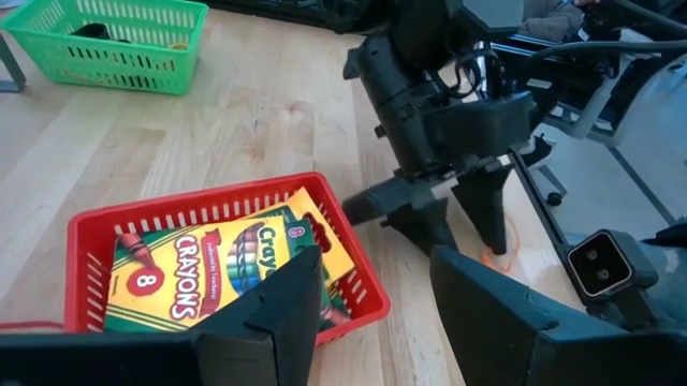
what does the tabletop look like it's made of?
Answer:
light wood
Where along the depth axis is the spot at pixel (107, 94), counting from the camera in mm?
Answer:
around 342mm
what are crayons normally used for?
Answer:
They're used for drawing and coloring.
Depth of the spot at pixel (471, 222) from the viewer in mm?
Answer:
around 318mm
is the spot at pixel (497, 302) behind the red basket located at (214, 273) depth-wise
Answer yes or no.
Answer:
no
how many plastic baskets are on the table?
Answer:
two
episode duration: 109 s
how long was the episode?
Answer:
109 s
